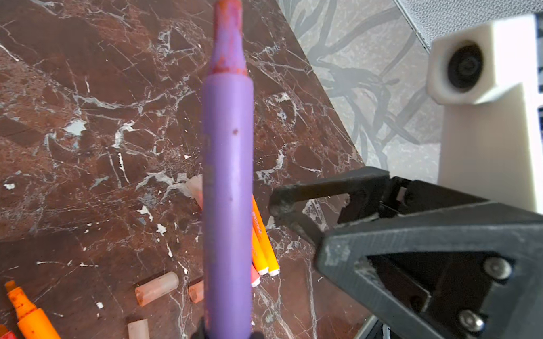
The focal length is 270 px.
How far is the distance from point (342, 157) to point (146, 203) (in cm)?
43.4

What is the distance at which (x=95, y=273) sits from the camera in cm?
20.1

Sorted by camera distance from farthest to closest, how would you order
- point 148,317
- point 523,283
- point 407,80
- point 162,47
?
point 407,80 > point 162,47 > point 148,317 > point 523,283

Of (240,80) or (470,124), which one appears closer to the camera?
(240,80)

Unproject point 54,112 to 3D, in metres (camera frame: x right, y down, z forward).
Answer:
(-0.207, -0.051, 0.235)

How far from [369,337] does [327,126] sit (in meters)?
0.379

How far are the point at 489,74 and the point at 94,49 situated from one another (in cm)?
35.0

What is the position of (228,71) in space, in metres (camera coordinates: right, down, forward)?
(-0.012, -0.024, 0.074)

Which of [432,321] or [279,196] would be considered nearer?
[432,321]

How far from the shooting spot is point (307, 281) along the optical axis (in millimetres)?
366

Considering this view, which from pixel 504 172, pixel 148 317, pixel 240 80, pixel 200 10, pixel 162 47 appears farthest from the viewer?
pixel 200 10

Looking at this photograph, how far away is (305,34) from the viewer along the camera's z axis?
784mm

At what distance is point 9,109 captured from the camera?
0.209 m

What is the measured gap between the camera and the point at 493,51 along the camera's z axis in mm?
136

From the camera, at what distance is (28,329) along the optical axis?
150 mm

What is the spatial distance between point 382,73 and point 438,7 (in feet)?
0.500

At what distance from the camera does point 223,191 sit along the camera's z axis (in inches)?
2.92

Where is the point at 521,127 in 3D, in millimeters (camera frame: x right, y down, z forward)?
(103, -15, 134)

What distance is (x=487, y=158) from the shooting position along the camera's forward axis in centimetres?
14.6

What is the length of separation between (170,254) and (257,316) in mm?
117

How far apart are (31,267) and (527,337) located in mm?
281

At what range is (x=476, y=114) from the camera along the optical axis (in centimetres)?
15.0

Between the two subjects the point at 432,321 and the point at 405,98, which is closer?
the point at 432,321
